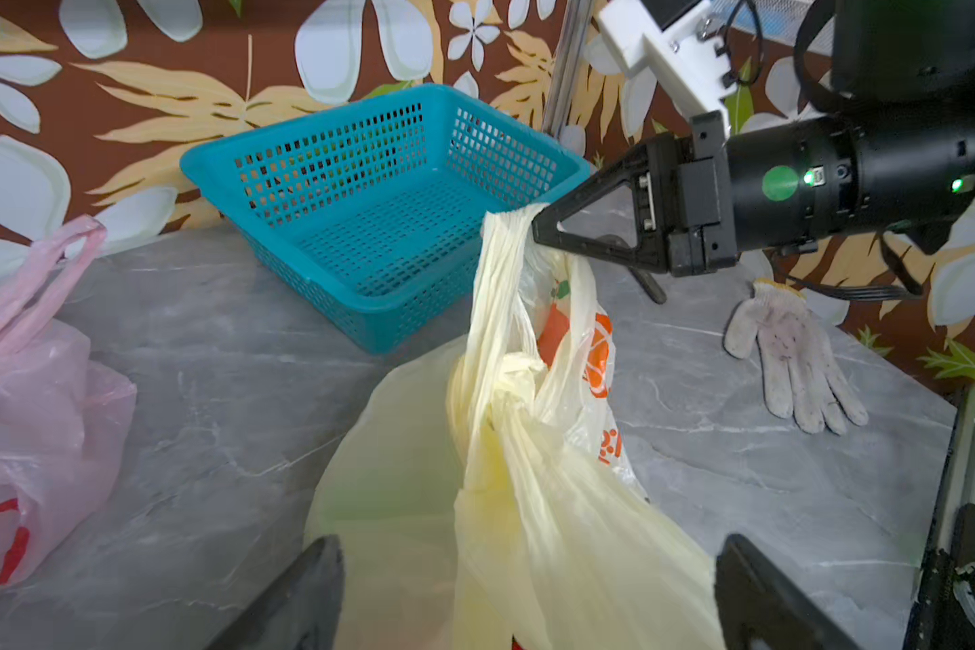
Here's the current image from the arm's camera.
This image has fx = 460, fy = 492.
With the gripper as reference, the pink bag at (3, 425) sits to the left.
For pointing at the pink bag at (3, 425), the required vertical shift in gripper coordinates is down.
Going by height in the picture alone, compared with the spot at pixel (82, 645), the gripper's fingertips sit higher.
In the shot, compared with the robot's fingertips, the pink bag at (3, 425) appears higher.
